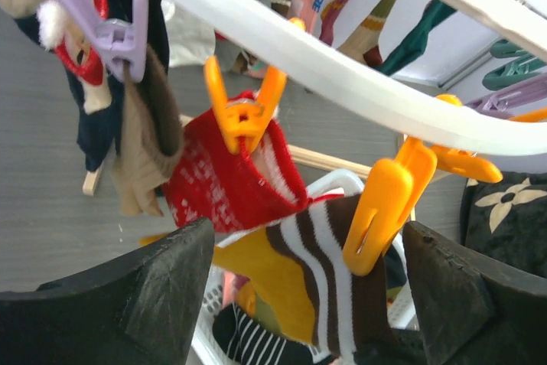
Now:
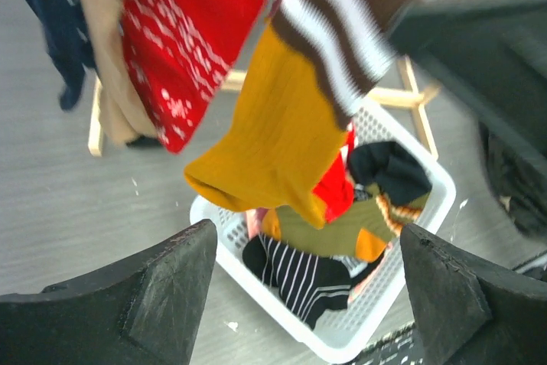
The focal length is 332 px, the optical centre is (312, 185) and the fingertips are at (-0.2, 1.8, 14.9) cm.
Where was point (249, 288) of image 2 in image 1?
[211, 364]
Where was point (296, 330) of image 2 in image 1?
out of view
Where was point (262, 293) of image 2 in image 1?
out of view
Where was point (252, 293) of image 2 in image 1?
out of view
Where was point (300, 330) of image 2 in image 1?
out of view
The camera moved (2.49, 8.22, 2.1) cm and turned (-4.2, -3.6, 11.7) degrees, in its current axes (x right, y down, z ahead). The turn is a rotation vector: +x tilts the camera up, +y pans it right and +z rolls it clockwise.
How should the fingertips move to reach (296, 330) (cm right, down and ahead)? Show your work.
In image 1: out of view, so can't triangulate
Depth by eye ≈ 36.7 cm
Right of the camera ≈ -1.8 cm
Down from the camera ≈ 16.2 cm
From the fingertips = (right, down, depth) - fingertips = (-1.8, 16.2, 36.7) - (-0.2, 1.8, 14.9) = (-1.6, 14.4, 21.8) cm
Is that point where the fingertips would close? no
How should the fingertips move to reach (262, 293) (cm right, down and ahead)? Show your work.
In image 1: out of view, so can't triangulate
Depth by eye ≈ 37.0 cm
Right of the camera = (x - centre x) × depth / focal length = (262 - 312) × 37.0 / 332 = -5.6 cm
Down from the camera = (y - centre y) × depth / focal length = (293 - 185) × 37.0 / 332 = 12.0 cm
From the fingertips = (right, down, depth) - fingertips = (-5.6, 12.0, 37.0) - (-0.2, 1.8, 14.9) = (-5.4, 10.2, 22.1) cm
Is that point where the fingertips would close? no
